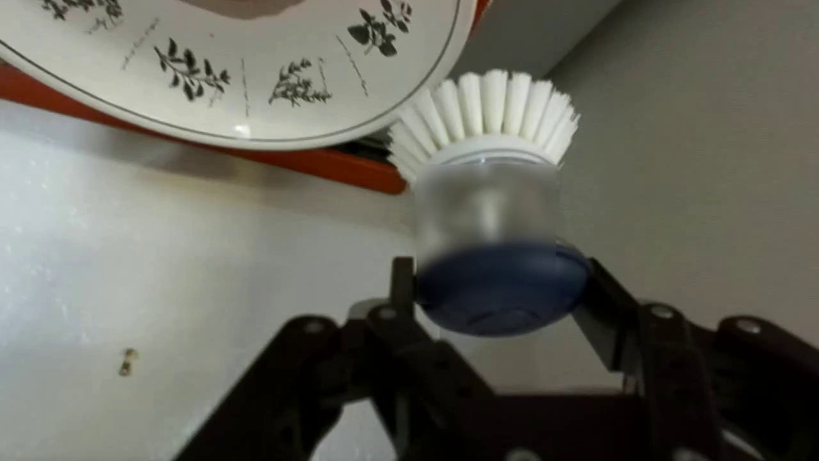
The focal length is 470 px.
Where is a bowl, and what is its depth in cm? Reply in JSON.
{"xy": [256, 119], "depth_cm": 38.7}
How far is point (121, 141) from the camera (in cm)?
45.9
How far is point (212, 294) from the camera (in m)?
0.45
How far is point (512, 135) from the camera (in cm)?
15.8
